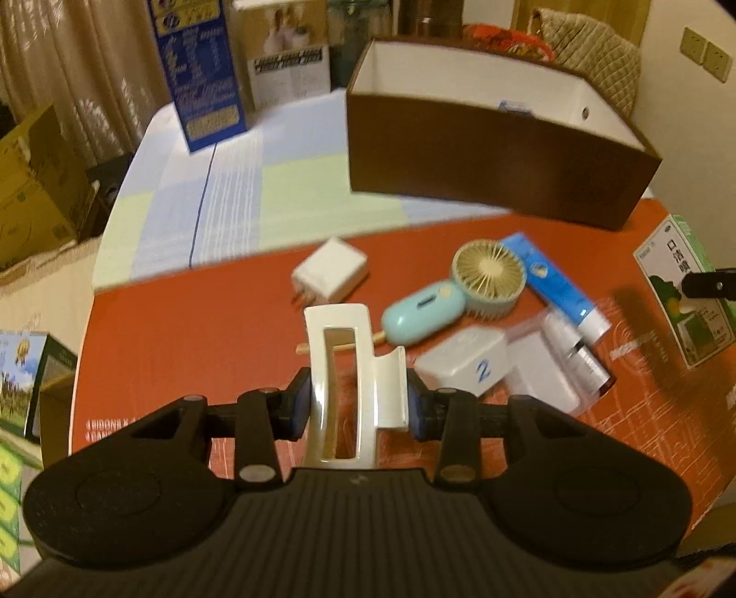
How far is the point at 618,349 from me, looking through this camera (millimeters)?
About 250 mm
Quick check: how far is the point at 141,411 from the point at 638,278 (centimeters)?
About 51.2 cm
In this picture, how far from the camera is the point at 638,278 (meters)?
About 0.294 m
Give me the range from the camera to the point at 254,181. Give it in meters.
About 0.377 m
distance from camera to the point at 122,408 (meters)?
About 0.225 m
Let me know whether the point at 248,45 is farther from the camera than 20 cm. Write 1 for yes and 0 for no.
1
